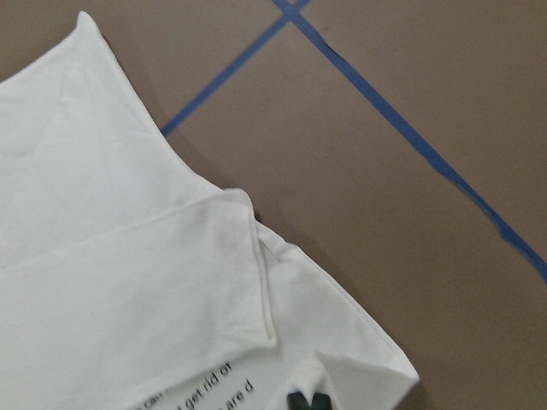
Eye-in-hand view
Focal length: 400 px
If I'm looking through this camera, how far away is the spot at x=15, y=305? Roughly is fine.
Approx. 39 centimetres.

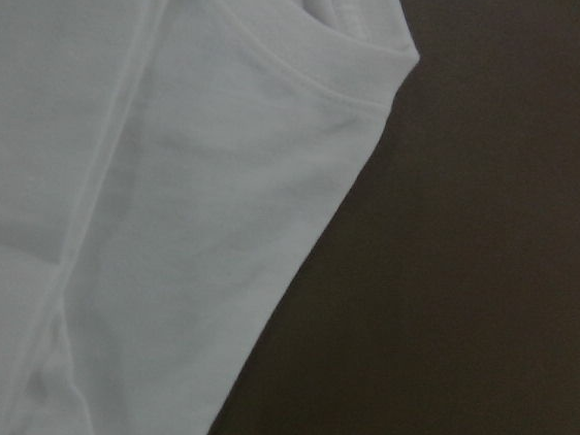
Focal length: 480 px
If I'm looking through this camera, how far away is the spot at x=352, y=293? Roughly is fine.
Approx. 18 centimetres.

